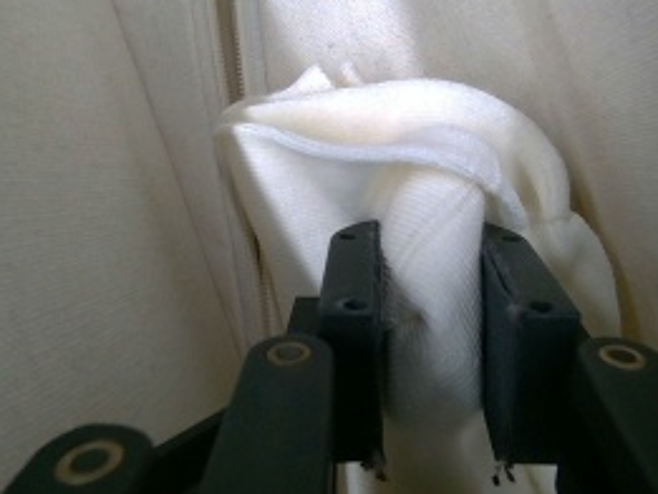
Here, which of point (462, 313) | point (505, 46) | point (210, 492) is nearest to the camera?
point (210, 492)

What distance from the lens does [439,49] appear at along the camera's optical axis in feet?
0.428

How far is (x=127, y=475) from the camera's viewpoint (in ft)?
0.174

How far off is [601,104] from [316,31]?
0.224ft

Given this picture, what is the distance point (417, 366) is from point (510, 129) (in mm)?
43

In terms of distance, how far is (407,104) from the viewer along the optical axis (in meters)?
0.094

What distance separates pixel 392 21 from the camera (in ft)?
0.427

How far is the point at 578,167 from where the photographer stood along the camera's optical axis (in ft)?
0.359

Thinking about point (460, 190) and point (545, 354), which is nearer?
point (545, 354)

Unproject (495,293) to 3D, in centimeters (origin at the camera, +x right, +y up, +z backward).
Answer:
(2.4, -0.7, -7.8)

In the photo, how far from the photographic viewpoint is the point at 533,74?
12.3 cm

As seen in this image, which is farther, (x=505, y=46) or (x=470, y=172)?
(x=505, y=46)

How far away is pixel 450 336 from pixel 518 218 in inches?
1.03

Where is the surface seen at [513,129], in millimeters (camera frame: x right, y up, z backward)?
(32, 20, -92)

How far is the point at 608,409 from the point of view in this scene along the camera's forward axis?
0.053 meters

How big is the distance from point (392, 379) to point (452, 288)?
18mm

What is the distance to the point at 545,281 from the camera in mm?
75

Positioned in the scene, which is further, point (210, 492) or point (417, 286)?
point (417, 286)

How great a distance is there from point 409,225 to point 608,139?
0.047m

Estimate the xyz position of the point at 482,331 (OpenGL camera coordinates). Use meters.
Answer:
(0.024, -0.013, -0.085)

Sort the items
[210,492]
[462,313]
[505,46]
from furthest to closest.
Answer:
[505,46] → [462,313] → [210,492]

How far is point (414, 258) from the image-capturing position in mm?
87

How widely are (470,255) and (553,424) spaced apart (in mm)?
28
